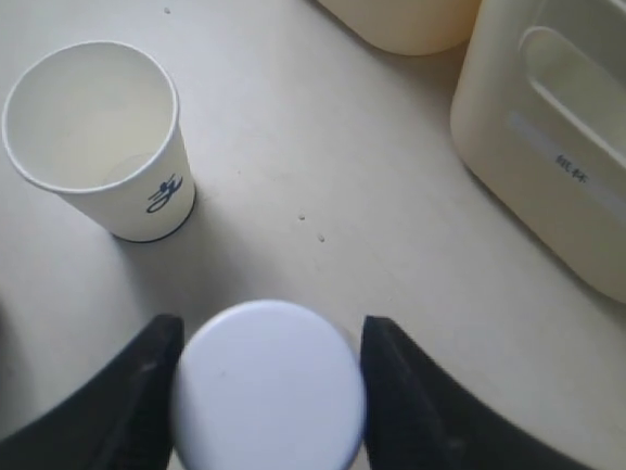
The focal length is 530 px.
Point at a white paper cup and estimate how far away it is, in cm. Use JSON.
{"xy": [96, 138], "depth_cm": 28.3}
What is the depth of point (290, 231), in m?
0.287
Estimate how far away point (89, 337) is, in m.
0.268
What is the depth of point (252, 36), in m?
0.346
